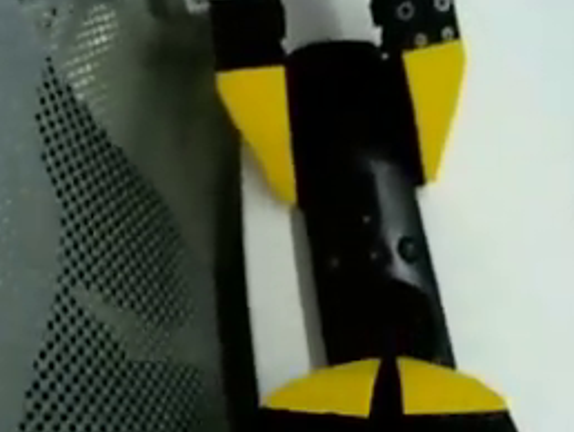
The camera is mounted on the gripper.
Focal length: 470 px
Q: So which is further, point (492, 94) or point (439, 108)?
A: point (492, 94)
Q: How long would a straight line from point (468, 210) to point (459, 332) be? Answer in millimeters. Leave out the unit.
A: 44
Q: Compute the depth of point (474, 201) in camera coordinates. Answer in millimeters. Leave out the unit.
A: 158
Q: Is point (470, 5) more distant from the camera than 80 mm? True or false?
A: True
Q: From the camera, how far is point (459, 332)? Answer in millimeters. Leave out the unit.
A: 144
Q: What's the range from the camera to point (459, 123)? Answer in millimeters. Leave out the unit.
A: 168
